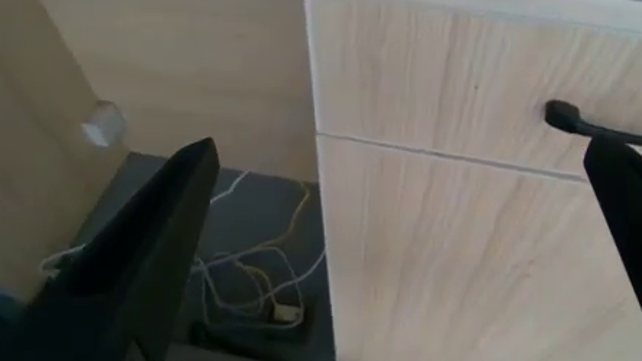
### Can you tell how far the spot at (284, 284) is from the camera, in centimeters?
113.2 cm

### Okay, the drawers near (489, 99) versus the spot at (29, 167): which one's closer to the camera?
the drawers near (489, 99)

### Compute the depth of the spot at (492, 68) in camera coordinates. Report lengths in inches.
11.5 in

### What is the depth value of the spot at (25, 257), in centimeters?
113.5 cm

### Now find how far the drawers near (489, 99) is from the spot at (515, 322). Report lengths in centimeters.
38.4 cm

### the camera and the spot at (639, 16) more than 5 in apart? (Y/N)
Y

